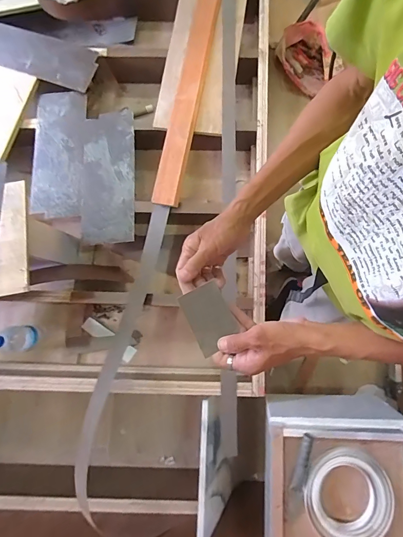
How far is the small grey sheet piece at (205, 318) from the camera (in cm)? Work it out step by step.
Edge pixels: (187, 292), (218, 350)
True span ~ 9.0 cm
Apparent span = sqrt((218 - 187)**2 + (350 - 292)**2) = 66 px
Focal length ~ 320 px
Depth = focal length * true span / apparent span = 320 * 9.0 / 66 = 43.6 cm
